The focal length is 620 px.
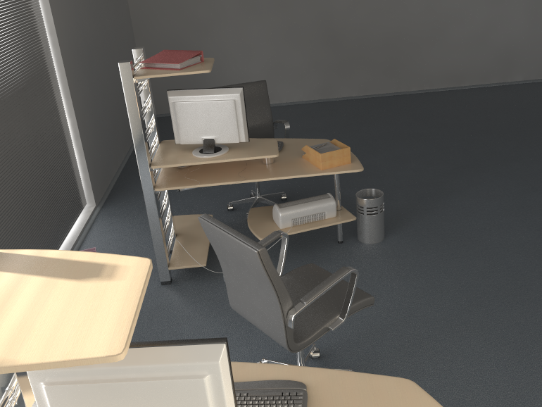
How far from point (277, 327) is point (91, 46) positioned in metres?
4.31

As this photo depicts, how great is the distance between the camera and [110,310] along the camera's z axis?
143 cm

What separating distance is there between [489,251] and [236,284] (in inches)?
87.7

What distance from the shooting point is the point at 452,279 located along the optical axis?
412 cm

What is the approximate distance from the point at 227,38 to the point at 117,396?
282 inches

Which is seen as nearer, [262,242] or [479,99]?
[262,242]

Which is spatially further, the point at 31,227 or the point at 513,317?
the point at 31,227

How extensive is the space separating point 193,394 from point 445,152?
17.2 ft

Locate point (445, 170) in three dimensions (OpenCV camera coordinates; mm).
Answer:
(1666, -320, 5902)

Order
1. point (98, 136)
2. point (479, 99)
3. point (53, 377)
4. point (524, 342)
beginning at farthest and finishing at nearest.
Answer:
point (479, 99)
point (98, 136)
point (524, 342)
point (53, 377)

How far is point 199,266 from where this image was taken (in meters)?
4.38

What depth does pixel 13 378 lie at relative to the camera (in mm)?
1871

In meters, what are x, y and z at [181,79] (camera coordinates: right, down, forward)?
(-1.19, -1.66, 8.44)

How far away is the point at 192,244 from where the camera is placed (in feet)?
15.3

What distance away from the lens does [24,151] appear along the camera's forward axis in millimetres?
4441

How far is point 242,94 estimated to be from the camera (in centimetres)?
408

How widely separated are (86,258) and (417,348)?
2351 millimetres

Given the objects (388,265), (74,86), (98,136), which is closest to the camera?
(388,265)

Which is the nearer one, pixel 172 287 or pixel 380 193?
pixel 172 287

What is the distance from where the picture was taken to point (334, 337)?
3679 mm

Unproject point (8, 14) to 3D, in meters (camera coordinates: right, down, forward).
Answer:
(-1.81, -1.31, 4.41)

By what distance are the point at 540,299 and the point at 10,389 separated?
3.12 metres

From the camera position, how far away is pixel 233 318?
3.97 m
